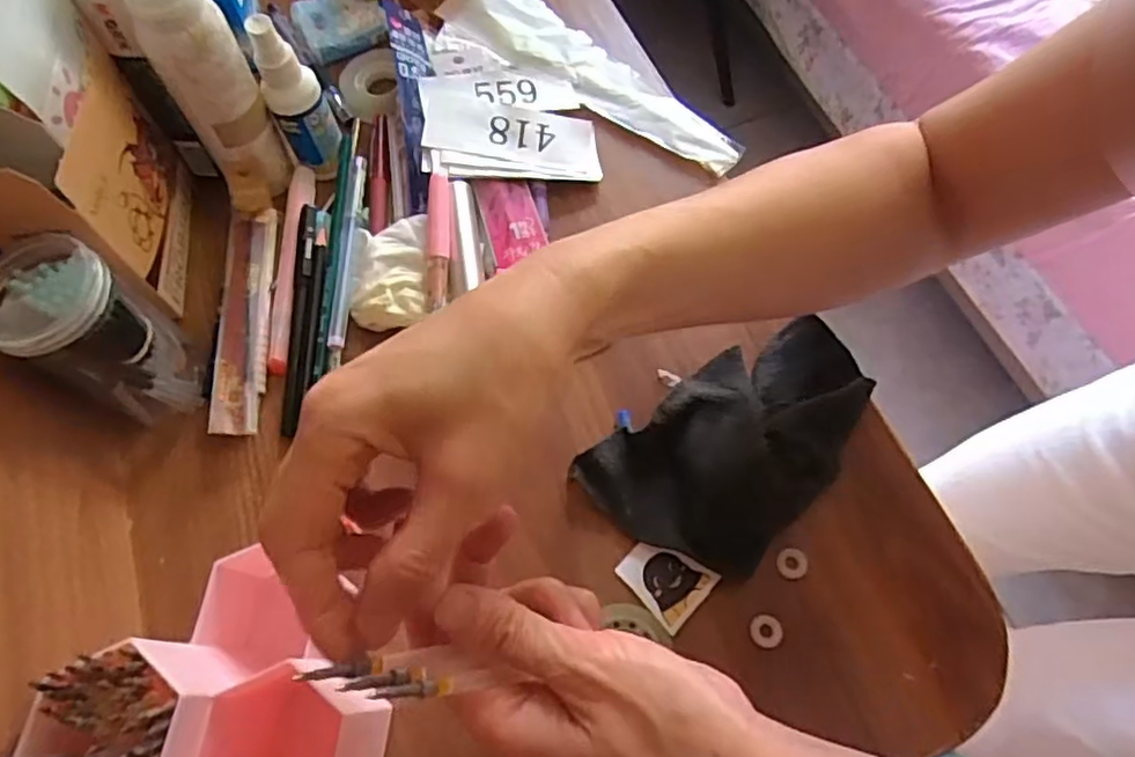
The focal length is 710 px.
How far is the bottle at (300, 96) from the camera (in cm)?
43.2
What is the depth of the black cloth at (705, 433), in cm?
37.7
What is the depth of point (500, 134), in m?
0.464
